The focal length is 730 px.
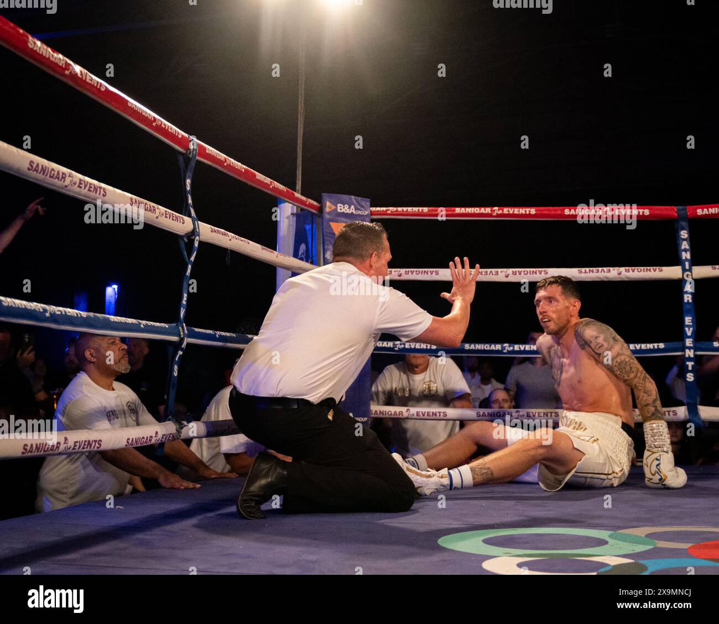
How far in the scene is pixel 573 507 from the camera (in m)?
2.23

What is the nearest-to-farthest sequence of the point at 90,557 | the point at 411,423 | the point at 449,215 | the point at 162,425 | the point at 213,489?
the point at 90,557 → the point at 162,425 → the point at 213,489 → the point at 449,215 → the point at 411,423

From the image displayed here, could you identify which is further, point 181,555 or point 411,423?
point 411,423

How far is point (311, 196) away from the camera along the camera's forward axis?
862cm

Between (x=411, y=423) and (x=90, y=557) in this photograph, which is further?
(x=411, y=423)

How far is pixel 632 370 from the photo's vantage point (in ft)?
9.36

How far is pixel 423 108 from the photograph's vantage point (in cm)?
793

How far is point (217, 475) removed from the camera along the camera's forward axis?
2908 mm

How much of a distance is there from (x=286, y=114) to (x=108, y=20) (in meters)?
3.08

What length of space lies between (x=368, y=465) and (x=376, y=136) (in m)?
6.56

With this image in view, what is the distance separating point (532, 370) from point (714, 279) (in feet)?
11.8

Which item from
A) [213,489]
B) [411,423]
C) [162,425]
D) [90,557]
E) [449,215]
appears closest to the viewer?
[90,557]

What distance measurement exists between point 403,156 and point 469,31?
2.00m

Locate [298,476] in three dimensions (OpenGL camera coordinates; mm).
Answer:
(-174, -470, -2068)

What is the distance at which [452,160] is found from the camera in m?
8.04

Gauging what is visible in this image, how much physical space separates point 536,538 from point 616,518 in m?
0.42

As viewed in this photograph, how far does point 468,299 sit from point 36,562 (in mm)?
1519

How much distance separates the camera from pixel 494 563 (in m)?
1.41

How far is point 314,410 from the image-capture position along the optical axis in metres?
2.14

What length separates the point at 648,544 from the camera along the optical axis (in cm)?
159

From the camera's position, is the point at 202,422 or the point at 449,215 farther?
the point at 449,215

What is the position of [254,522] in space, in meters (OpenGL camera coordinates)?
(-0.28, -0.56, -1.94)

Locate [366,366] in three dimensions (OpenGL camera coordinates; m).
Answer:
(0.03, -0.22, -2.97)
